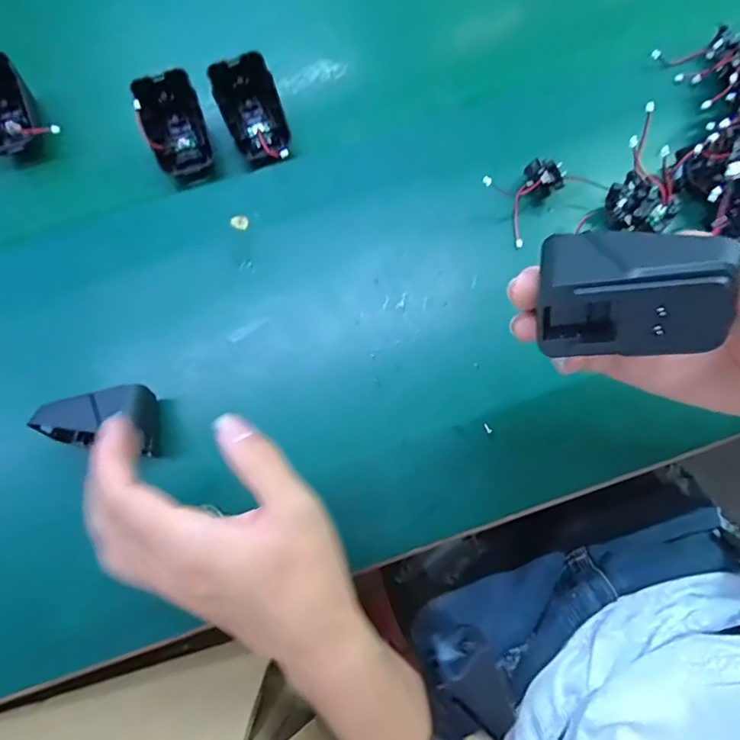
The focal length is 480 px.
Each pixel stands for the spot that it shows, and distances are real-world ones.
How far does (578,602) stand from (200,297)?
1.251 feet

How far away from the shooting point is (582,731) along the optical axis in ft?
1.07

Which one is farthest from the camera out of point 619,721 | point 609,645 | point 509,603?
point 509,603

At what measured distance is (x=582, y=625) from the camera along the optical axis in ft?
1.28

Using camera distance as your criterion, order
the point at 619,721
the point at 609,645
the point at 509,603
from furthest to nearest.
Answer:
the point at 509,603 → the point at 609,645 → the point at 619,721

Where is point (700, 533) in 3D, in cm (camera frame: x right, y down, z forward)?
(29.4, 14.6, 43.0)

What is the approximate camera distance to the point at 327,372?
0.33 m

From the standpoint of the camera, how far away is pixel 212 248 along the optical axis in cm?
36.3

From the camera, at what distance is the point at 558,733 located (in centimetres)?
35.6

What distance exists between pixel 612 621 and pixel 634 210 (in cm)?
30.8

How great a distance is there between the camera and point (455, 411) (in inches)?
13.02

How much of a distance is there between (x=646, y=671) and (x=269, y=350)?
0.34 m

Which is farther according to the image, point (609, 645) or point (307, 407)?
point (609, 645)

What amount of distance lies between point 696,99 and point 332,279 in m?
0.33

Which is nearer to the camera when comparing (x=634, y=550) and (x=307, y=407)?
(x=307, y=407)

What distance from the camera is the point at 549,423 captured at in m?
0.33

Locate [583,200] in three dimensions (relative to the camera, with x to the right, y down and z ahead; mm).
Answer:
(155, -124, 352)

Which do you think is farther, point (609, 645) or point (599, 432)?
point (609, 645)

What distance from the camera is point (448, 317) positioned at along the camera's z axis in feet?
1.12

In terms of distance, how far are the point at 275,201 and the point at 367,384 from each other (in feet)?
0.51

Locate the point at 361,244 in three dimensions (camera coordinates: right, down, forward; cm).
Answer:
(-0.6, -9.2, 35.6)

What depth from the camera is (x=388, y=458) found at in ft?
1.05

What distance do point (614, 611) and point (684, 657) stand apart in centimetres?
5.9
